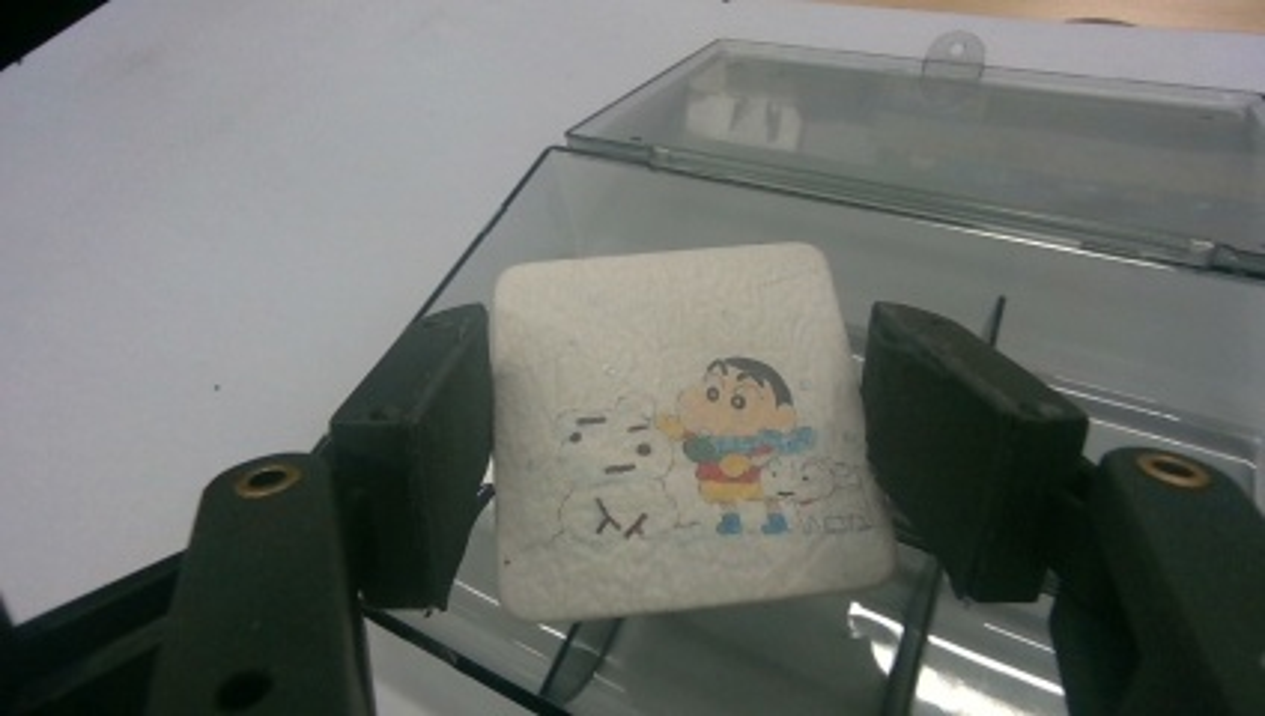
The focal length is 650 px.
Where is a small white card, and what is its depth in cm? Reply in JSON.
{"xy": [687, 493], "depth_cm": 8.7}
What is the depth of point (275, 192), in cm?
26.6
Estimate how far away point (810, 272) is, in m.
0.10
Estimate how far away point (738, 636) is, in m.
0.14
